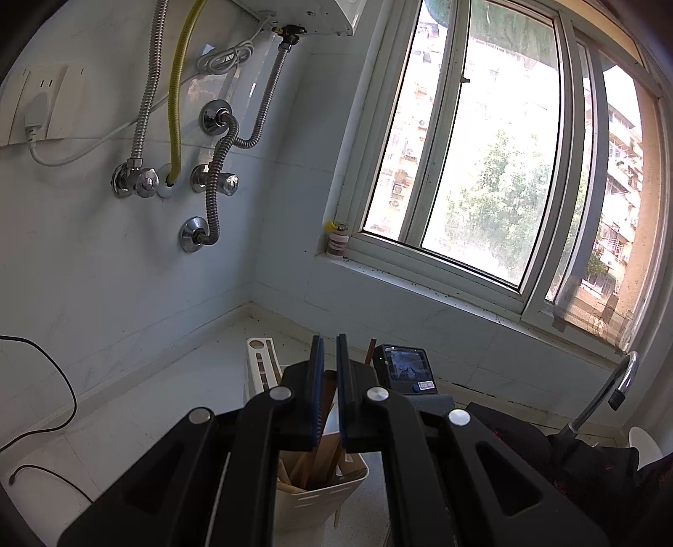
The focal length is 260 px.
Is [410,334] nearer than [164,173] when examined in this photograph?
No

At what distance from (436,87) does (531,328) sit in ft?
2.089

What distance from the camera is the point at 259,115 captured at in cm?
35.2

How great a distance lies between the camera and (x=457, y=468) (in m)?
0.050

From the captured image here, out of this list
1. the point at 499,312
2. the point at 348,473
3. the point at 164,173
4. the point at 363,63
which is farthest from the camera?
the point at 499,312

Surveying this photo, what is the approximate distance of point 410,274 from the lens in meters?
0.577

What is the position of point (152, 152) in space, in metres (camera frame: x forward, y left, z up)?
(0.260, 0.249, 0.181)

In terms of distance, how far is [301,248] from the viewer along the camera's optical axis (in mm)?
585

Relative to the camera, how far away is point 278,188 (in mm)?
565

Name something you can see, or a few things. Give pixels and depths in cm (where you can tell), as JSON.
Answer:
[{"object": "reddish-brown chopstick", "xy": [327, 393]}, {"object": "white holder", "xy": [332, 492], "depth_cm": 16.7}]

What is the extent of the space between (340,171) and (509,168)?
417 millimetres

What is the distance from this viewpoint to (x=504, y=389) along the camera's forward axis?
49.3cm

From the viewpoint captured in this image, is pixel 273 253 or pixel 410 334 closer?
pixel 410 334

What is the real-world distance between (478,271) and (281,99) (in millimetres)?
599

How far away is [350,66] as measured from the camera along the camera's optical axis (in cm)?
42.9

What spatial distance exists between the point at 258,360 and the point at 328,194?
0.380 m

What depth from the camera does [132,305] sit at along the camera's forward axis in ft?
1.050

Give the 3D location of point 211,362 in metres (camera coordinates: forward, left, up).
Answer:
(0.473, 0.249, -0.164)
